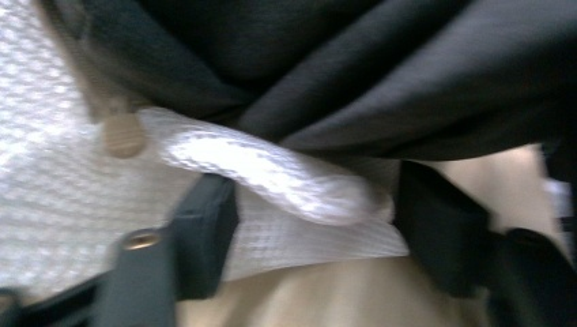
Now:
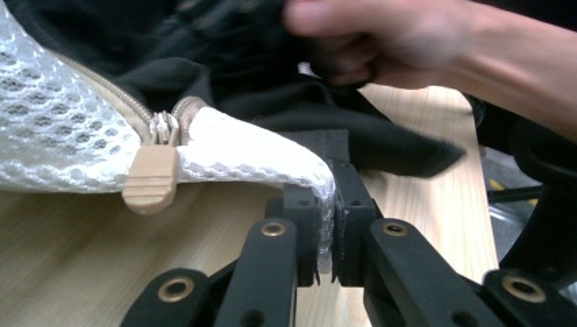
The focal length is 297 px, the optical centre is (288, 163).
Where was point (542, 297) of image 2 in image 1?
on the gripper
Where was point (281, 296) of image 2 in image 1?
on the gripper
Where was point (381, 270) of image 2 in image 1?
on the gripper
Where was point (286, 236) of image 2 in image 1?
on the gripper
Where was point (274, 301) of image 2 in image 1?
on the gripper
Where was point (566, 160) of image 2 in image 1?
out of view
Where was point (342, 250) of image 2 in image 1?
on the gripper
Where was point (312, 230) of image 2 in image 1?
on the gripper
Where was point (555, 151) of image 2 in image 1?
out of view
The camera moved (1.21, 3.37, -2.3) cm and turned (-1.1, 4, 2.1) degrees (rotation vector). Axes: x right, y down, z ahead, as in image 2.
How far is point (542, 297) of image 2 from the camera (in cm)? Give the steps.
In image 1: it moves with the camera, so can't triangulate
Depth by eye ≈ 5.4 cm
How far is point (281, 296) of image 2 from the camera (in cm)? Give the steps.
In image 1: it moves with the camera, so can't triangulate
Depth by eye ≈ 5.2 cm
